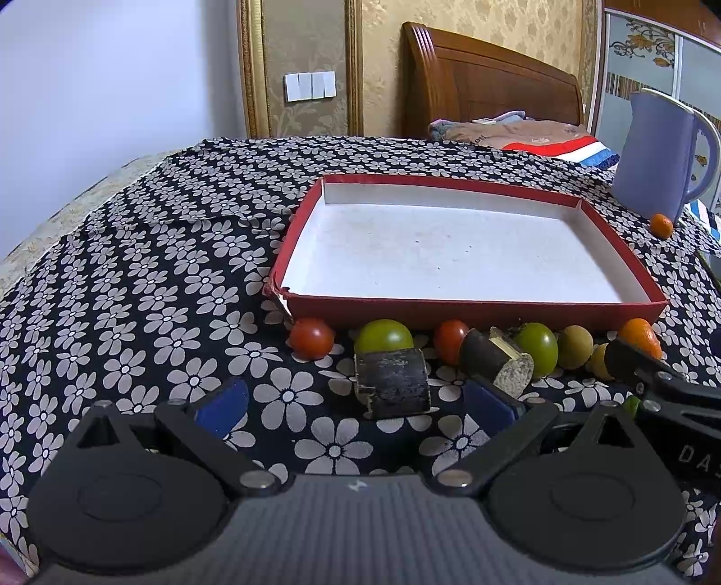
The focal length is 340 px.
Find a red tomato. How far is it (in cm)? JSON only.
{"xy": [311, 339], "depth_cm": 20.3}
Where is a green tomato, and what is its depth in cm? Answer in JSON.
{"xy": [382, 335], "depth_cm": 18.9}
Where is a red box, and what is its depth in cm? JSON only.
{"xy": [472, 311], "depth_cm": 20.2}
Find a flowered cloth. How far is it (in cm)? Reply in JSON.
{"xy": [135, 279], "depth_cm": 27.8}
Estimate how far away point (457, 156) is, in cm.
53.7
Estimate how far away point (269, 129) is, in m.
0.897
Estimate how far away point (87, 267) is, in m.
0.299
